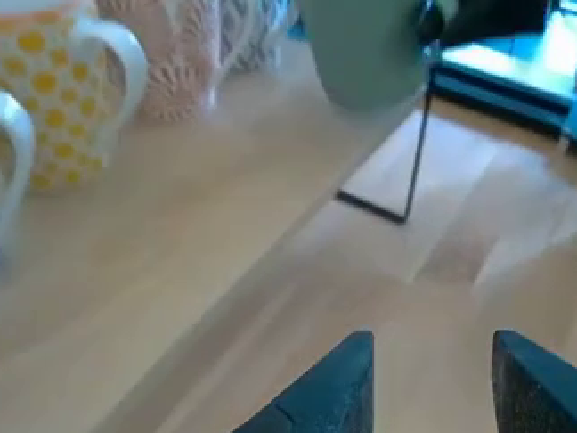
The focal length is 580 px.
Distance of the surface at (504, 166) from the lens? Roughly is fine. Roughly 64 cm.
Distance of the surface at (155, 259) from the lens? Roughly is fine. Roughly 32 cm.
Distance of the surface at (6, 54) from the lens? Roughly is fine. Roughly 29 cm.
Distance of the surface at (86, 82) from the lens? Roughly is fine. Roughly 32 cm.
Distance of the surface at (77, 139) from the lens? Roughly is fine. Roughly 34 cm.
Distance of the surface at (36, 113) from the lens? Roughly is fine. Roughly 32 cm.
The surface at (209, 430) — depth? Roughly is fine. Roughly 40 cm.
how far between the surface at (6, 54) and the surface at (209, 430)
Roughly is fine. Roughly 26 cm.
